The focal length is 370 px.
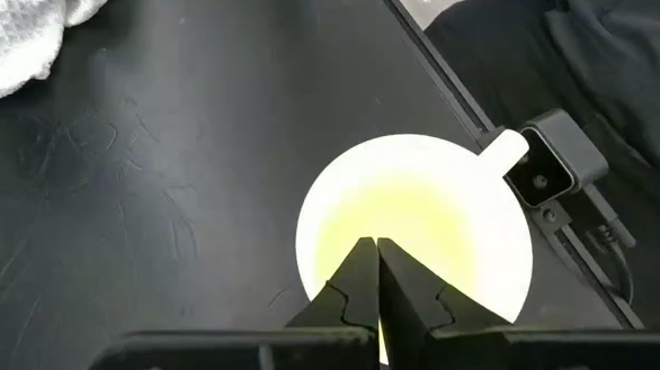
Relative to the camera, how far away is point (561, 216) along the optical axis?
22.6 cm

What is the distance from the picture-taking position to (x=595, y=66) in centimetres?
47.2

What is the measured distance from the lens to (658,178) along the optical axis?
441mm

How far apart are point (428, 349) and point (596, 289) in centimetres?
22.2

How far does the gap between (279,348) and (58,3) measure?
0.316 meters

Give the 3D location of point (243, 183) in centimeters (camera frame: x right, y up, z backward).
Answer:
(-5.6, 0.1, -24.0)

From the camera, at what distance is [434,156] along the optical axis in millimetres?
142

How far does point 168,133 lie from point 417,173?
18.4 centimetres

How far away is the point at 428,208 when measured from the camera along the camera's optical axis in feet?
0.459

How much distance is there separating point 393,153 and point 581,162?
4.87 inches

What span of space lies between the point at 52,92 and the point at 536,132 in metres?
0.320

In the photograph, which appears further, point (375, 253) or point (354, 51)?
point (354, 51)

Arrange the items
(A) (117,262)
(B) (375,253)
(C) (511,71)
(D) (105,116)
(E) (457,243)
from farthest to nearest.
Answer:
(C) (511,71) > (D) (105,116) > (A) (117,262) > (E) (457,243) > (B) (375,253)

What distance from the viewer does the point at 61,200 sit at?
0.235m

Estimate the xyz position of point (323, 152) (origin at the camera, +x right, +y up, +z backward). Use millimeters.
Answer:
(-4, 22, -248)

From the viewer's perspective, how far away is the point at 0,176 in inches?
9.45

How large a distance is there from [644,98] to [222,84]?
1.622 feet

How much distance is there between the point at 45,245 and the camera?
225 mm

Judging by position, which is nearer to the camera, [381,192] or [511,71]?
[381,192]

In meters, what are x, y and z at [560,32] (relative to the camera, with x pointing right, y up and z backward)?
(0.330, 0.220, -0.510)

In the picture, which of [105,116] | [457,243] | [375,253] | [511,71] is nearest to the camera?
[375,253]

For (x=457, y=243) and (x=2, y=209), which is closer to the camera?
(x=457, y=243)

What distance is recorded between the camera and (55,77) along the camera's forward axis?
0.266m
